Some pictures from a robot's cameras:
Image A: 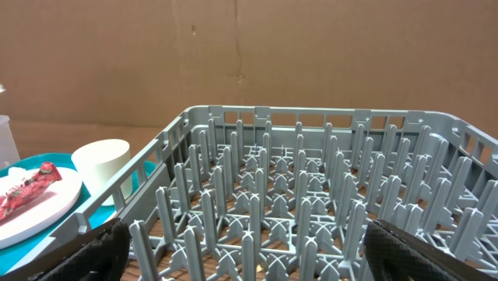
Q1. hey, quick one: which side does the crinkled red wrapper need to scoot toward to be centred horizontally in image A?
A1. right

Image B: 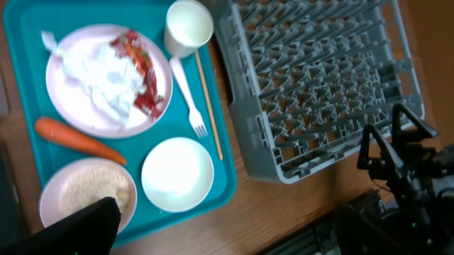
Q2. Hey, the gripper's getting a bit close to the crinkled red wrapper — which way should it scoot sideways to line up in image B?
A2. left

